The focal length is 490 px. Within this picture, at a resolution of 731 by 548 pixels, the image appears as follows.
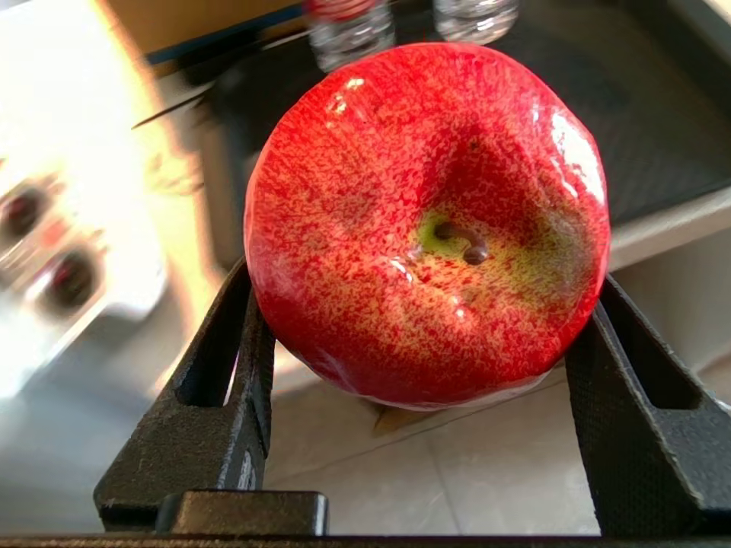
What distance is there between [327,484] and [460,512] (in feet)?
0.961

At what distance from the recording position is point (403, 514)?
3.416 feet

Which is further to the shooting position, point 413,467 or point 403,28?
point 413,467

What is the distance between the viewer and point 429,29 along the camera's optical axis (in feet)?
1.499

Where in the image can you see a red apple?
[426, 225]

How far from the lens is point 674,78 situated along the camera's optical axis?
1.261 ft

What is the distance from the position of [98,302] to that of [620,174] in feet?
1.258

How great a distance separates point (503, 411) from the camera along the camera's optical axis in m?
1.110

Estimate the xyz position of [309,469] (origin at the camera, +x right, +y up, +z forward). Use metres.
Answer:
(-0.126, -0.440, 1.100)

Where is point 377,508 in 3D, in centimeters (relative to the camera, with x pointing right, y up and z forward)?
(2.5, -50.6, 105.4)

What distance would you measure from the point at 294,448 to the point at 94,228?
873 millimetres

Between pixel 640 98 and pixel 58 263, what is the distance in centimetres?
46.4

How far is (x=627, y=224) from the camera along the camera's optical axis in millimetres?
339

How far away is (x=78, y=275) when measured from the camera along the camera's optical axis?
362 mm

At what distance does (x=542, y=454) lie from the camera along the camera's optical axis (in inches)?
41.66

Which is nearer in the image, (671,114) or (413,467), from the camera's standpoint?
(671,114)

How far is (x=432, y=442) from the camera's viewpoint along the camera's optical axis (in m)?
1.100
